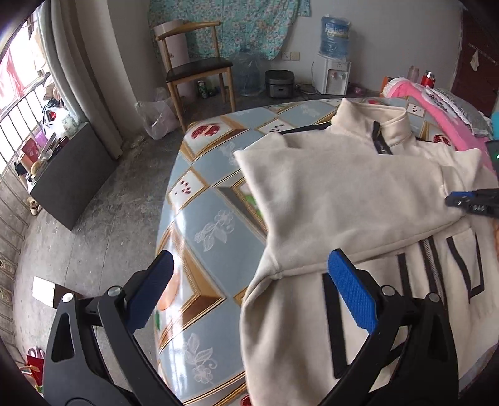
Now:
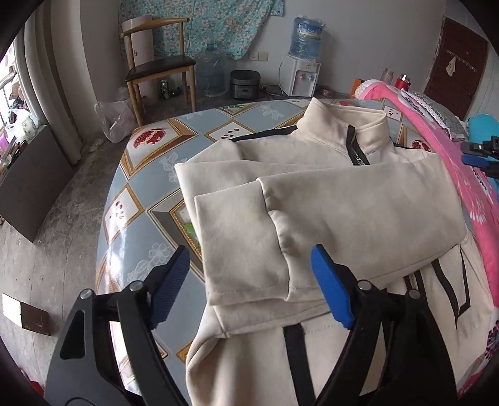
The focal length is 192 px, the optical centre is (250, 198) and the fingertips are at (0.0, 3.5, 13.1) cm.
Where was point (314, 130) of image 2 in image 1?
[345, 125]
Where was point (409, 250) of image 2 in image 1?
[424, 222]
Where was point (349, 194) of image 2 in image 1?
[374, 176]
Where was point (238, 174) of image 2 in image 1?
[287, 158]
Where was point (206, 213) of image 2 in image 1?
[264, 186]
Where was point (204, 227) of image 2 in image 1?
[263, 197]
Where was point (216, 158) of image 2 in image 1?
[268, 146]
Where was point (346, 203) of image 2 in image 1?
[372, 183]
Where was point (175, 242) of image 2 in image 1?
[238, 209]
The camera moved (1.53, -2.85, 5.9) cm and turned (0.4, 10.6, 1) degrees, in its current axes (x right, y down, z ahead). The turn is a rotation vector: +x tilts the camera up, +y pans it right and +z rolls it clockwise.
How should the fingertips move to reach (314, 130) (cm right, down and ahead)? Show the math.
Match in image 1: (345, 125)
Lens distortion: too large to triangulate
Depth ≈ 27.6 cm
Right of the camera ≈ 10.0 cm
Down from the camera ≈ -10.7 cm
From the fingertips = (right, down, depth) − fingertips = (10.0, -10.7, 27.6) − (0.0, 3.5, 13.1) = (10.0, -14.2, 14.5) cm
Is that point where the fingertips would close? no
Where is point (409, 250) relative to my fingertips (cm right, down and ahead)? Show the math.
Match in image 1: (424, 222)
Lens distortion: too large to triangulate
Depth ≈ 15.7 cm
Right of the camera ≈ 18.2 cm
Down from the camera ≈ 5.9 cm
From the fingertips = (right, down, depth) − fingertips = (18.2, 5.9, 15.7) − (0.0, 3.5, 13.1) = (18.2, 2.4, 2.6) cm
Is that point where the fingertips would close? no
